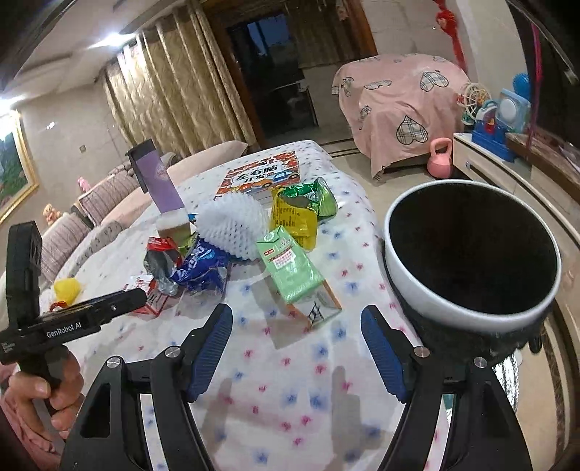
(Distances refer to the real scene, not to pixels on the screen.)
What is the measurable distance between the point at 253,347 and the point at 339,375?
0.076 metres

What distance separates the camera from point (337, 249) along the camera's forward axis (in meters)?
0.231

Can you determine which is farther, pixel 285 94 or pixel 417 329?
pixel 285 94

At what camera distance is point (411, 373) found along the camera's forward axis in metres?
0.062

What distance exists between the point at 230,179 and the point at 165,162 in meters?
2.099

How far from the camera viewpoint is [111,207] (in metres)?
1.654

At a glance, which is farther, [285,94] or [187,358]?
[285,94]

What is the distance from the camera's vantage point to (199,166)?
1.473 metres

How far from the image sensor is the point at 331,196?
0.878 ft

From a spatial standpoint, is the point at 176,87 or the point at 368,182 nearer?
the point at 368,182

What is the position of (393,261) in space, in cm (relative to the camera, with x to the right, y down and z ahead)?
(7.9, 1.0, 16.6)

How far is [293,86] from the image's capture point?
107.38 inches

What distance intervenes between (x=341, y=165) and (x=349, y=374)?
5.601 feet

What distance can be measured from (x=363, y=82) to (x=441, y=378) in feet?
5.938

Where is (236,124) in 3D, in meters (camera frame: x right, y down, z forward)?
(-0.581, -1.225, 1.915)

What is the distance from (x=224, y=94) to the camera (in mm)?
1691

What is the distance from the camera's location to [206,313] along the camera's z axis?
21.6 cm

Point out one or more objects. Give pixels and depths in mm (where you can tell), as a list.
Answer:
- flat green drink carton (292, 270): 167 mm
- round bin (471, 254): 238 mm
- white foam net sleeve (232, 225)
